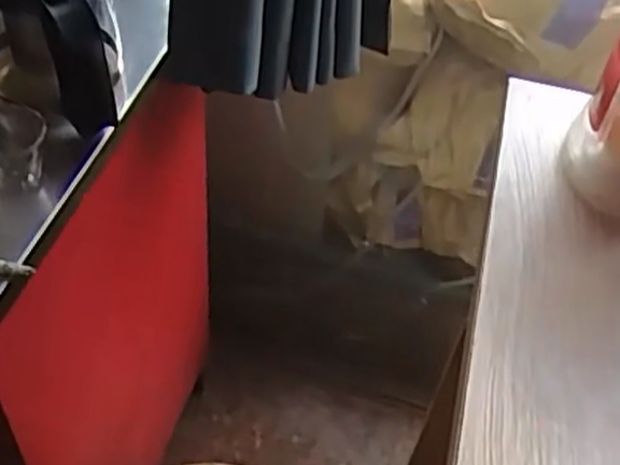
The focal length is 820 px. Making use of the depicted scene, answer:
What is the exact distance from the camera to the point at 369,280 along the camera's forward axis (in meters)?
1.310

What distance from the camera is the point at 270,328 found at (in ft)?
4.263

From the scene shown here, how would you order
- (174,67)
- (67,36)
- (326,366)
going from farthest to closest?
(326,366), (174,67), (67,36)

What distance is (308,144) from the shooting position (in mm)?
1086

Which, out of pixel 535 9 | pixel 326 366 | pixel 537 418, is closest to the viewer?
pixel 537 418

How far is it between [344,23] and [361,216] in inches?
26.32

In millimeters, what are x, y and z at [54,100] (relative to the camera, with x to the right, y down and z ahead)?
(-191, -99, 607)

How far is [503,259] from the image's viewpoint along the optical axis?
493mm

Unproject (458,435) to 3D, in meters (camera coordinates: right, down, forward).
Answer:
(0.074, 0.102, 0.413)

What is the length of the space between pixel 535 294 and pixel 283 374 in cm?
83.8

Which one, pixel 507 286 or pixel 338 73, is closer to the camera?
pixel 507 286

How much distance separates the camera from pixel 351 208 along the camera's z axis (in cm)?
135.3

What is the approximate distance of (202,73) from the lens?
2.261ft

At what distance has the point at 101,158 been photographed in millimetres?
608

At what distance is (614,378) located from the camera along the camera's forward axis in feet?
1.468

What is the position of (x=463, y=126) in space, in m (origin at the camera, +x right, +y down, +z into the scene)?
(0.254, -0.176, 1.366)

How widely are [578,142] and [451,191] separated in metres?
0.701

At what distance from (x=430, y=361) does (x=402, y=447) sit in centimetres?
13.8

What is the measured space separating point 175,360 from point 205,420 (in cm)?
34.4

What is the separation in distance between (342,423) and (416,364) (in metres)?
0.146

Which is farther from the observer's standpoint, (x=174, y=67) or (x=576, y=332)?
(x=174, y=67)

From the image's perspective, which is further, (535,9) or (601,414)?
(535,9)

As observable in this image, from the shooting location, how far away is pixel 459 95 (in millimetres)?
1318
